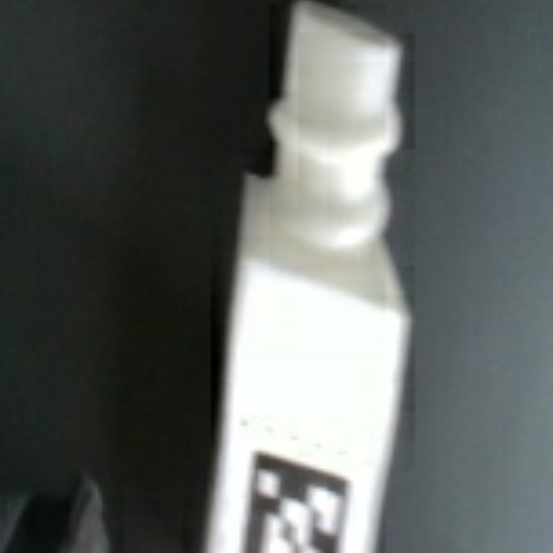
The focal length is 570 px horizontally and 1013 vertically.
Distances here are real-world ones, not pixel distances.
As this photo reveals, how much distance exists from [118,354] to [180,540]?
0.032 m

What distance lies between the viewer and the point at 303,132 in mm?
107

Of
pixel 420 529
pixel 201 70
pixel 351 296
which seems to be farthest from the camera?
pixel 420 529

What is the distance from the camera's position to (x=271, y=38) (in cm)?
12.6

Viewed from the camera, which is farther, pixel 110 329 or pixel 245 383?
pixel 110 329

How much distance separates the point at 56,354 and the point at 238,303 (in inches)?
2.18

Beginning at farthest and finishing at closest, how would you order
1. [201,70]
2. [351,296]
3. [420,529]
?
1. [420,529]
2. [201,70]
3. [351,296]

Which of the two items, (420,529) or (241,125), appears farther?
(420,529)

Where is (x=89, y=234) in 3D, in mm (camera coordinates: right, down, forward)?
(-43, -5, 134)

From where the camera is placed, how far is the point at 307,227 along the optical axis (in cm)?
10.8

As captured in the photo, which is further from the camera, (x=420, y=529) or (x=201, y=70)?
(x=420, y=529)

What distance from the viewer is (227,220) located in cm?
13.4

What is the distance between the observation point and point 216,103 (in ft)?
0.421

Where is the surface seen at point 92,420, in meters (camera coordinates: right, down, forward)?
(-0.044, 0.019, 0.143)

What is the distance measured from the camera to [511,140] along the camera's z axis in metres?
0.131

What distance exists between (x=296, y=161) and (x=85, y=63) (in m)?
0.050

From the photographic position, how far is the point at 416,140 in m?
0.131

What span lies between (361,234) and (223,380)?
0.047 meters

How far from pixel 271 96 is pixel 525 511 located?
0.301 feet

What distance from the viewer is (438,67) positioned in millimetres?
128

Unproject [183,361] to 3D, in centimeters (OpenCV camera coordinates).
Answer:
(-2.2, 1.2, 14.0)

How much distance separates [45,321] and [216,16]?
5.7 centimetres

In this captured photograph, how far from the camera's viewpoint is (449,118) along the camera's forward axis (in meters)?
0.130
